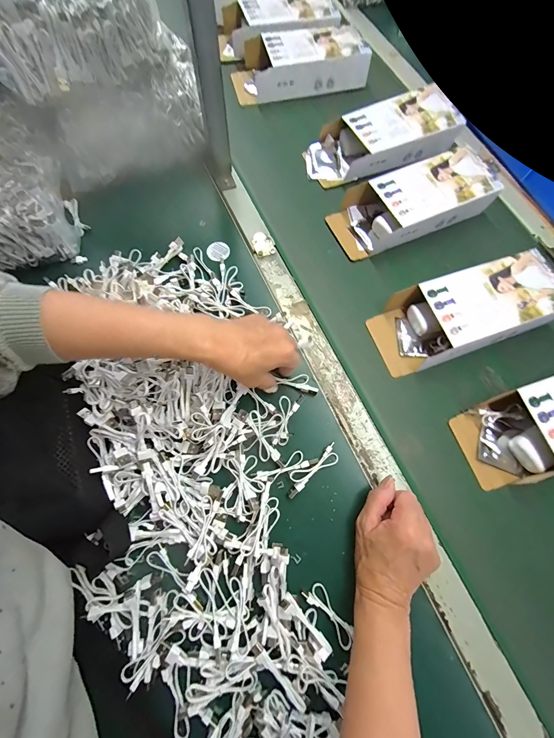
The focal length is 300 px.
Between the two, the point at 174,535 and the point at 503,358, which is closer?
the point at 174,535

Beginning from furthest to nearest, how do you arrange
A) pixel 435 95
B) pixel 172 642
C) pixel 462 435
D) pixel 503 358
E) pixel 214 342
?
1. pixel 435 95
2. pixel 503 358
3. pixel 462 435
4. pixel 172 642
5. pixel 214 342

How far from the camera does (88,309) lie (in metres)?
0.244

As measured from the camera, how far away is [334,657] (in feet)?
0.980

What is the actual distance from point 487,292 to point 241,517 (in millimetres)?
423

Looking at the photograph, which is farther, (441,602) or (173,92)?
(173,92)

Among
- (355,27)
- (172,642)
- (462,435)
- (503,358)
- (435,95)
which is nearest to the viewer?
(172,642)

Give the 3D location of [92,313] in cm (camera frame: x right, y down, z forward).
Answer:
(-15.3, -4.6, 24.5)

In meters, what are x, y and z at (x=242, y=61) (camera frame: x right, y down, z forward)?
(-0.070, -0.621, 0.596)

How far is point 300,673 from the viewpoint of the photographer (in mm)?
282

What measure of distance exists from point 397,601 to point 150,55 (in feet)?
2.397

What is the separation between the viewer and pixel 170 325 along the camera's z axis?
0.264m

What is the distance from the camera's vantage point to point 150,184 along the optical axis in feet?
1.582

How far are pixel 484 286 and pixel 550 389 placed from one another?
0.149 m

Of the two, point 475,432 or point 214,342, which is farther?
point 475,432

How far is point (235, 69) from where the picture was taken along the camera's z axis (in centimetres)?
60.0

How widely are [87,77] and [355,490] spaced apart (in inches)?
25.29

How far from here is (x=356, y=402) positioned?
39.2cm

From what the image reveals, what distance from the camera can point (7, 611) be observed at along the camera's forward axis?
0.641 feet

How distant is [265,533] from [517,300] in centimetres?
43.2

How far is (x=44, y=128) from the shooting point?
1.354 ft

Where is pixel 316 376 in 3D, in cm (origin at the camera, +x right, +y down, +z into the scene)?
(5.4, 1.0, 40.2)

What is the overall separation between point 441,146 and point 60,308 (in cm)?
60.8
